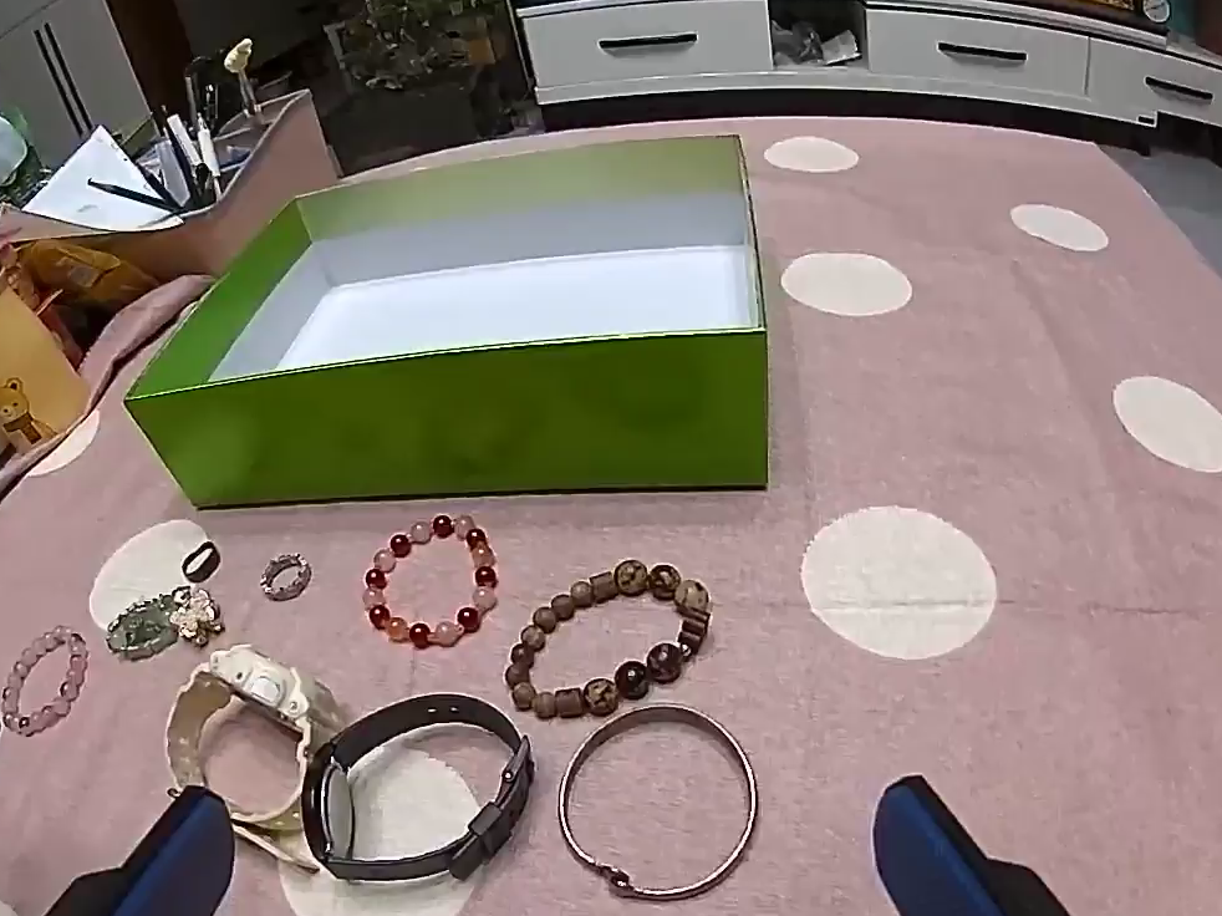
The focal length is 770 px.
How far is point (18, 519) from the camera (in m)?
0.394
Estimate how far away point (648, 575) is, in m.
0.268
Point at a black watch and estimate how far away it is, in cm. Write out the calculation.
Pixel: (322, 803)
Edges: (302, 789), (530, 785)
Size in pixels = √((530 − 302)² + (789 − 785)²) = 228 px
Real size ≈ 6.7 cm
Depth = focal length × real size / size in pixels = 770 × 6.7 / 228 = 22.6 cm
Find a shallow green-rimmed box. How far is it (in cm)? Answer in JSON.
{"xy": [371, 392], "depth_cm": 28.0}
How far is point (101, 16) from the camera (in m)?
1.761
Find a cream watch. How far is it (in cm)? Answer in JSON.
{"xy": [240, 673], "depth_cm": 23.1}
